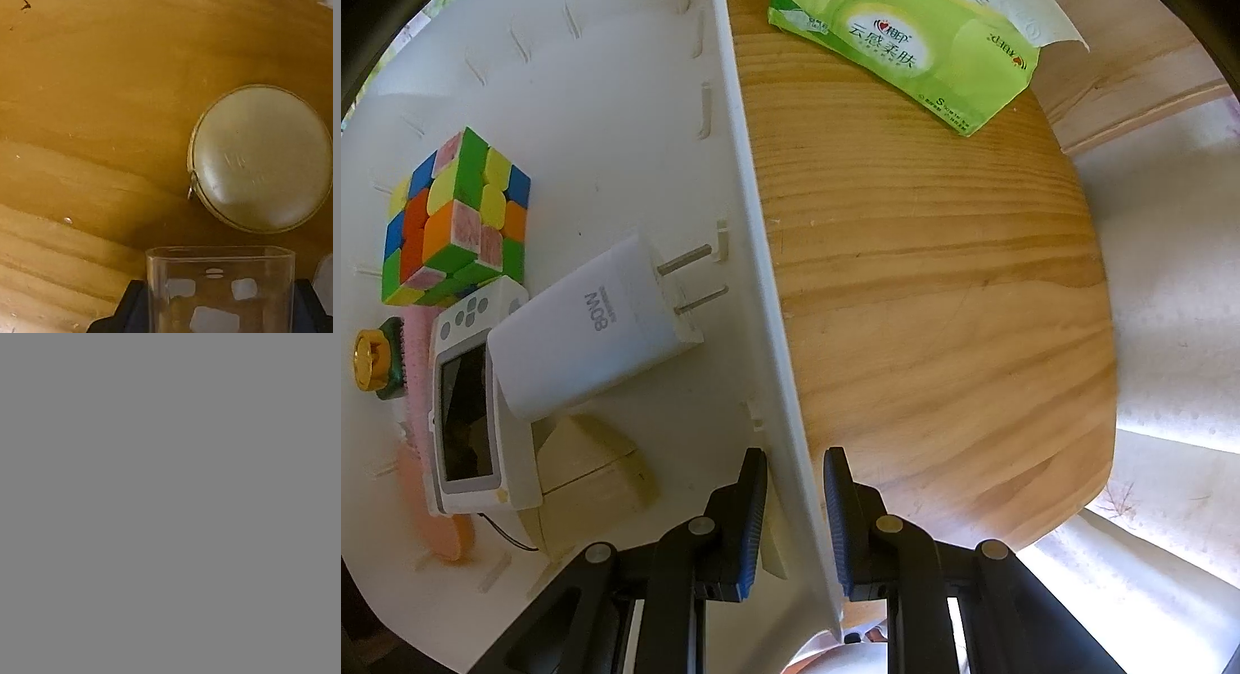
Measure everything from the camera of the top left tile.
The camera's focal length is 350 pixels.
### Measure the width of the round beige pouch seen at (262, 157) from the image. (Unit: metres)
0.053

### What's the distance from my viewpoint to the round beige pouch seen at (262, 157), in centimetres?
11.6

